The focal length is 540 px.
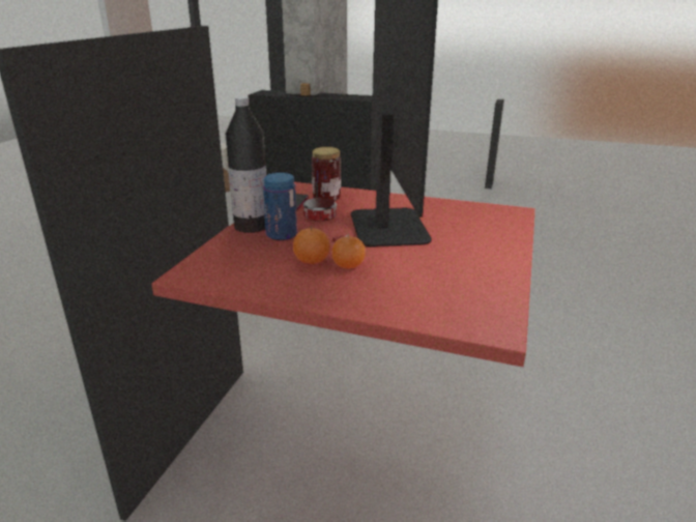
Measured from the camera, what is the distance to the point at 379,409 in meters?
1.908

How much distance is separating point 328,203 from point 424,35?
560 mm

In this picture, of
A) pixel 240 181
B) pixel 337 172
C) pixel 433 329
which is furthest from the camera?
pixel 337 172

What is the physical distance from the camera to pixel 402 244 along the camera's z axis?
4.045 ft

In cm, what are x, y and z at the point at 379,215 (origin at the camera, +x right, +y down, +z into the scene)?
(7.4, -10.7, 128.5)

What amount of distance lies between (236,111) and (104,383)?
74.2 cm

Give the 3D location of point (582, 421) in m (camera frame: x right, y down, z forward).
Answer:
(0.797, 0.544, 1.873)

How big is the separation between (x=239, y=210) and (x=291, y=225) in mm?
135

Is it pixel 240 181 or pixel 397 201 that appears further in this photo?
pixel 397 201

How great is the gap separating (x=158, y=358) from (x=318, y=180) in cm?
68.2

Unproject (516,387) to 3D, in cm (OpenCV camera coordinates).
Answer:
(62.0, 46.8, 202.3)

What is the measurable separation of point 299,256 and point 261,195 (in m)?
0.232

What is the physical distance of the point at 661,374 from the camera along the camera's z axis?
210.4 centimetres

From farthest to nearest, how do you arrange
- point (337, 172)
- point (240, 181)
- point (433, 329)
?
point (337, 172) → point (240, 181) → point (433, 329)

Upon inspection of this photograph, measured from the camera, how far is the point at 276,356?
2.173 metres

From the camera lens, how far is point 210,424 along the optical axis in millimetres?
1831

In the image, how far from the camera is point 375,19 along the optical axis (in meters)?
1.373

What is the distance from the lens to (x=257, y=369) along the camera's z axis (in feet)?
6.891

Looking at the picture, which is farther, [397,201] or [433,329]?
[397,201]

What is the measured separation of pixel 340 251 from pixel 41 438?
4.411 feet

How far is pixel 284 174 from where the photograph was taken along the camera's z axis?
4.076 feet

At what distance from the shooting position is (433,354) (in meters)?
2.198
